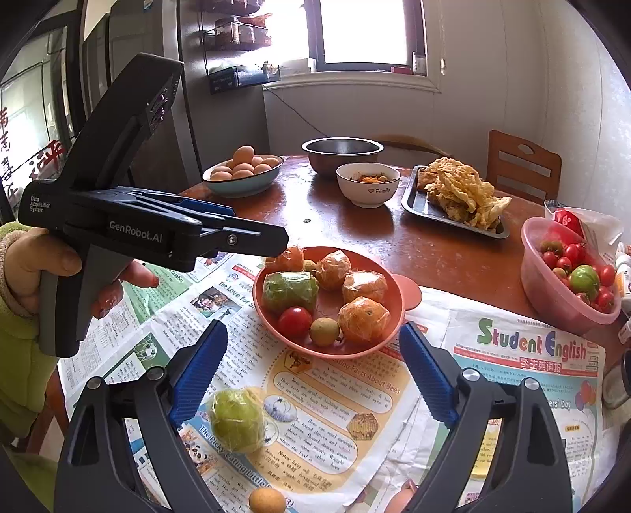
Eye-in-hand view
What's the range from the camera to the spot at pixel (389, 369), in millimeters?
192 mm
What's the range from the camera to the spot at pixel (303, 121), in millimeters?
1137 mm
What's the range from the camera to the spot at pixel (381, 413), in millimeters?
161 mm
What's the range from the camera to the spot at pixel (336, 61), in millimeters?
958 mm
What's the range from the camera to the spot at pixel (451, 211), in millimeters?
366 mm
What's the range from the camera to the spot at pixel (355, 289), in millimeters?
222 mm
